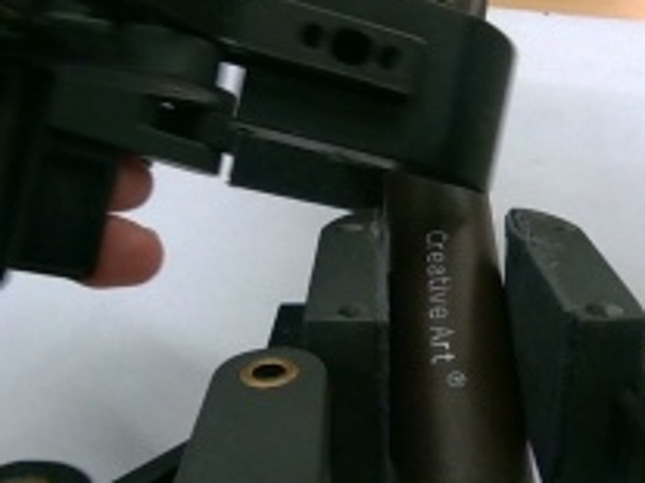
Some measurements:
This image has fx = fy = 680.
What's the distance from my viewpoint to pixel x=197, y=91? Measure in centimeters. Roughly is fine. ~9 centimeters
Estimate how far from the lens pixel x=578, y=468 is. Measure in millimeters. ~76 millimeters
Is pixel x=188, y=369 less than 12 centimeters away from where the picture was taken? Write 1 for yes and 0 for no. 0
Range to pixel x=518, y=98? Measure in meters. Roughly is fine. ~0.32 meters
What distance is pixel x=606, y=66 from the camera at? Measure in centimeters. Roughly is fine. ~32 centimeters
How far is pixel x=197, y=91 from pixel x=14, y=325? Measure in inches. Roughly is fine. ~10 inches
